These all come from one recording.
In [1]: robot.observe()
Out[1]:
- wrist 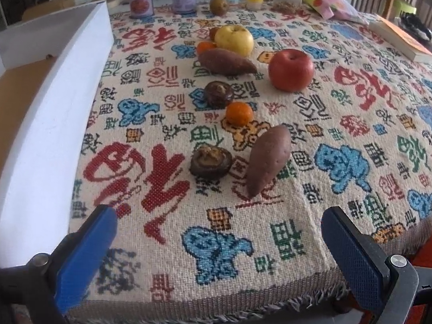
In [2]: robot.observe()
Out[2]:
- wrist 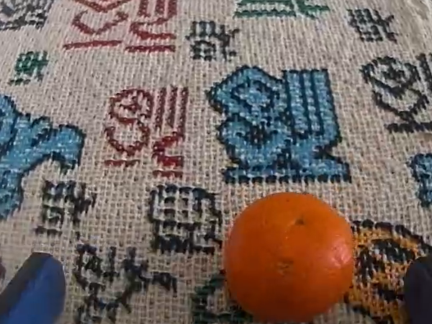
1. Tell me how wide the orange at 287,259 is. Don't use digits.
three centimetres
